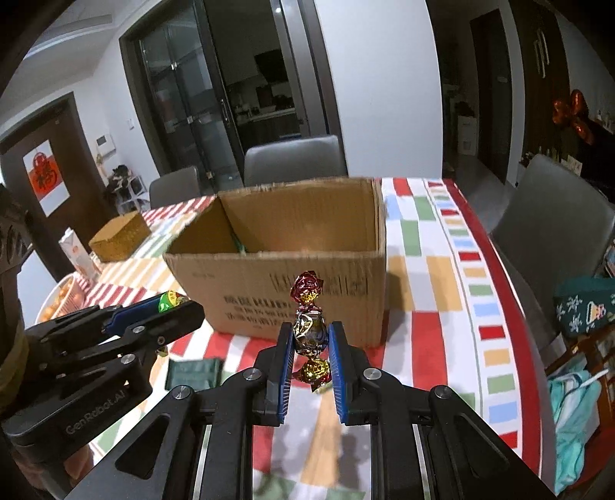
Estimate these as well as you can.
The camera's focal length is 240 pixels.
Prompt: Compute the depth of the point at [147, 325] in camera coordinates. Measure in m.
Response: Estimated at 0.101 m.

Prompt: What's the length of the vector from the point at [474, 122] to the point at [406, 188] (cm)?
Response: Roughly 310.6 cm.

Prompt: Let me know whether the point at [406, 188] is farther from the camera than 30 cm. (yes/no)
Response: Yes.

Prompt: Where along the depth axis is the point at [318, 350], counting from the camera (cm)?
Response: I'd estimate 11.2 cm.

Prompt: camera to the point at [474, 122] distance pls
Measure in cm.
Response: Roughly 220.3 cm from the viewpoint.

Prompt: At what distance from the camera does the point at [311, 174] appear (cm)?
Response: 75.0 cm or so.

